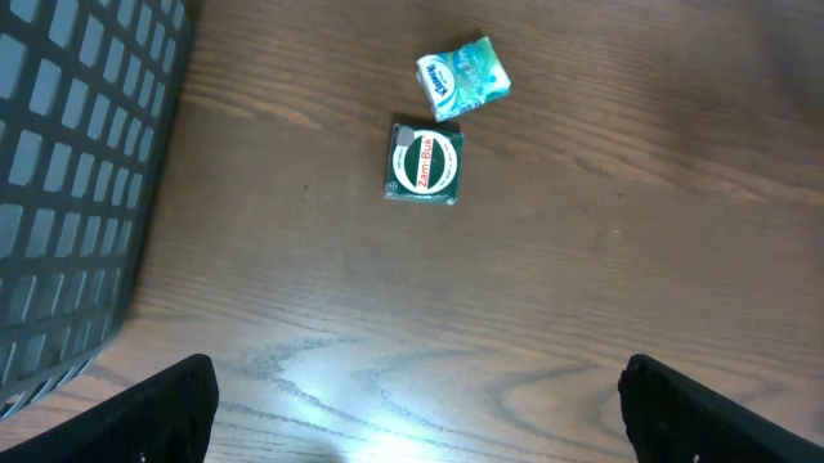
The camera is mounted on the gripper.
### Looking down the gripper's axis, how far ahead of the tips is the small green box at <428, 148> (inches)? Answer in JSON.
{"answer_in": 11.3}

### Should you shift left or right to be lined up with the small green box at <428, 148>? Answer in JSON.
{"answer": "right"}

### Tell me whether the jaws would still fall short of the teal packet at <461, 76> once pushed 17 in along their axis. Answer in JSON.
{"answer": false}

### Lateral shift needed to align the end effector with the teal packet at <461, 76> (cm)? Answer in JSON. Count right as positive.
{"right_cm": 3.9}

